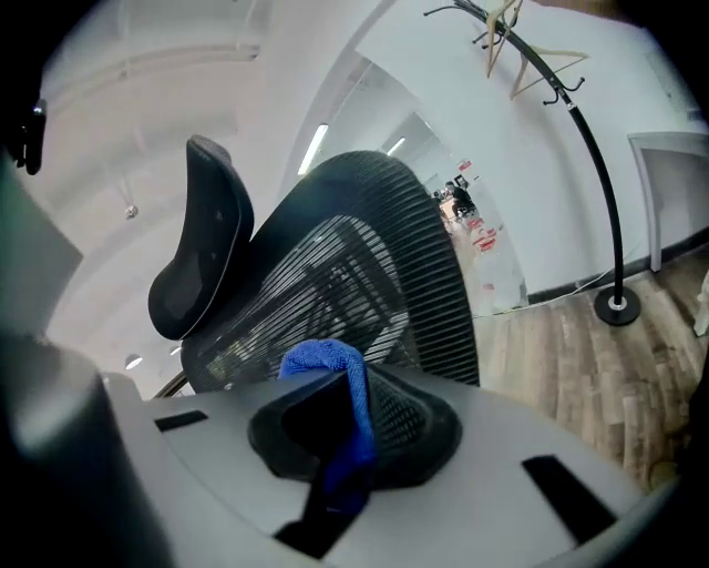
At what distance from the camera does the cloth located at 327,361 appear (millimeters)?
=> Around 98 mm.
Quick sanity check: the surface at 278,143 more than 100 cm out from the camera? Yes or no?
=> Yes.
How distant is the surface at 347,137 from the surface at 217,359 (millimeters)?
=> Around 3623 mm.
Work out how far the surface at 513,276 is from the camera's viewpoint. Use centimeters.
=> Around 92.8 cm.
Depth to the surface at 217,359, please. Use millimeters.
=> Around 198 mm.
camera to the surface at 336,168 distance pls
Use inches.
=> Around 4.2 in.
